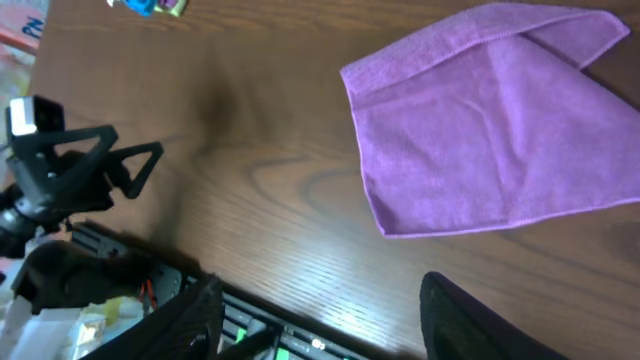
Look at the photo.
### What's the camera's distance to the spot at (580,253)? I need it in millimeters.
304 millimeters

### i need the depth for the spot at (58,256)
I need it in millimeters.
394 millimeters

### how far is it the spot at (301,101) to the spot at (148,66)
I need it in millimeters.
338 millimeters

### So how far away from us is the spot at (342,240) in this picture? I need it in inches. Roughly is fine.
16 inches

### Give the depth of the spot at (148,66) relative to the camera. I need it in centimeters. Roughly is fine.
59 centimeters

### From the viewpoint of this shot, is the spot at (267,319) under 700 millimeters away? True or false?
true

